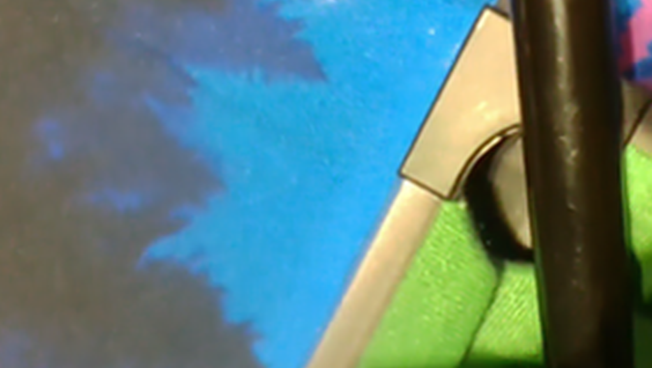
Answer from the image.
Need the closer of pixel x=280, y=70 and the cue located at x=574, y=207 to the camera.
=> cue located at x=574, y=207
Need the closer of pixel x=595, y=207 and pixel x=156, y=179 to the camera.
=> pixel x=595, y=207
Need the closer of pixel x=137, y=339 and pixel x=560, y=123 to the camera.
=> pixel x=560, y=123
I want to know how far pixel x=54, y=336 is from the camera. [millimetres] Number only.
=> 303
